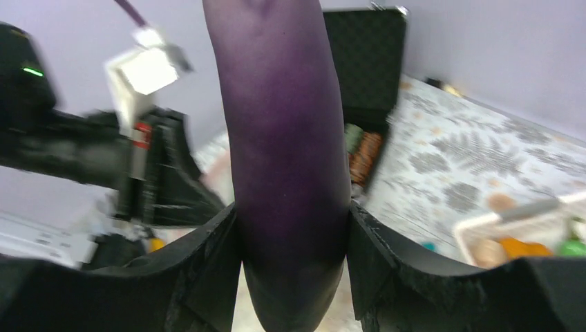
Of the surface at (x=455, y=45) and the surface at (x=166, y=126), which one is farther from the camera?
Answer:
surface at (x=455, y=45)
Give an estimate of the distance between the surface at (x=455, y=45) and the surface at (x=318, y=99). (in centimeters)
Answer:
64.0
The surface at (x=61, y=176) and the surface at (x=166, y=126): distance in centimeters?
Answer:
10.0
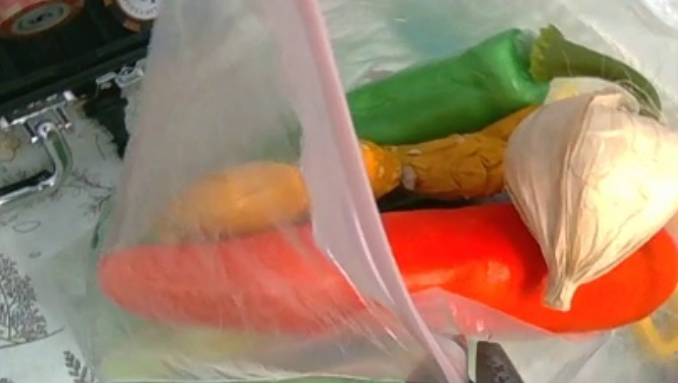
Of the surface at (x=83, y=111) and the surface at (x=544, y=259), which one is farther from the camera?
Answer:
surface at (x=83, y=111)
Give an estimate of the distance between the surface at (x=401, y=190) and the surface at (x=83, y=111). (in centimeters)
Answer:
24.7
The surface at (x=660, y=57) and the surface at (x=32, y=145): distance in centimeters?
Answer:
30.3
